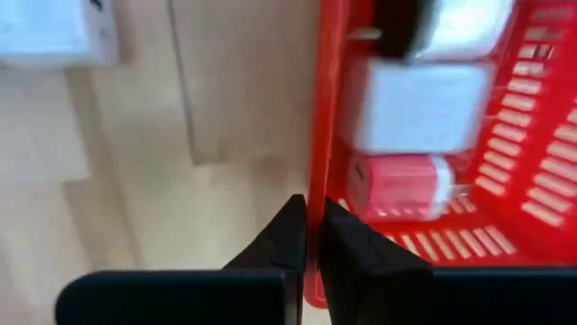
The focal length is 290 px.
If the camera pans steadily, which direction, left or right, keeps the pink block near [402, 183] in view the longest?
(1) right (2) left
Answer:
1
If we cropped this photo down to only its left half, would the white block near [414, 106] still be in it?
(1) no (2) yes
Answer:
1
After spinning the image half a turn, is the pink block near [402, 183] on the right-hand side?
(1) yes (2) no
Answer:
2
